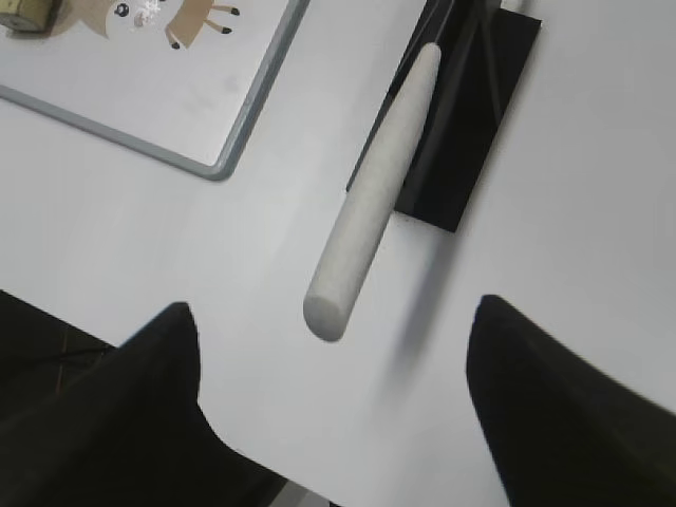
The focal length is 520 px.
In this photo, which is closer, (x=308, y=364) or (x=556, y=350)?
(x=556, y=350)

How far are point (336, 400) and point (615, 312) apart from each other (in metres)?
0.180

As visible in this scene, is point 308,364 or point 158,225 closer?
point 308,364

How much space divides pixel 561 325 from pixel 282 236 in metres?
0.186

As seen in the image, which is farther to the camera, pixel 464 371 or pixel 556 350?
pixel 464 371

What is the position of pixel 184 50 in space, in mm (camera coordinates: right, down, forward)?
(-112, -132, 376)

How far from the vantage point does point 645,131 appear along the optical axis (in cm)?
33.2

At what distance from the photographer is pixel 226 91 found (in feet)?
1.203

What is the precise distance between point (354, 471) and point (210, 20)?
1.058 ft

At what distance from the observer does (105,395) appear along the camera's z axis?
3.07 inches

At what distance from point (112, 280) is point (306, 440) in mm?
172

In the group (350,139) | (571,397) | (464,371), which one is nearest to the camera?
(571,397)

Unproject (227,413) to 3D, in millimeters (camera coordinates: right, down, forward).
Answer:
(-73, 116, 337)

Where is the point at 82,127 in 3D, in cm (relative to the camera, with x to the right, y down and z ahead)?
(-18.6, -7.7, 37.7)

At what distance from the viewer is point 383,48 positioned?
1.195ft

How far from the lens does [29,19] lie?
0.375 metres

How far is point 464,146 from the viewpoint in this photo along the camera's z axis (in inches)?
13.44

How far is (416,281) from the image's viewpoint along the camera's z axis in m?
0.336

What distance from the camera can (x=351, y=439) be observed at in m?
0.325

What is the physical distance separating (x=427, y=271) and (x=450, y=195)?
0.052 metres

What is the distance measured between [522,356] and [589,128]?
0.953ft

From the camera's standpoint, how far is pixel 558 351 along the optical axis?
91mm

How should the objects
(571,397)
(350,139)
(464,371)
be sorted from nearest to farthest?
(571,397) → (464,371) → (350,139)
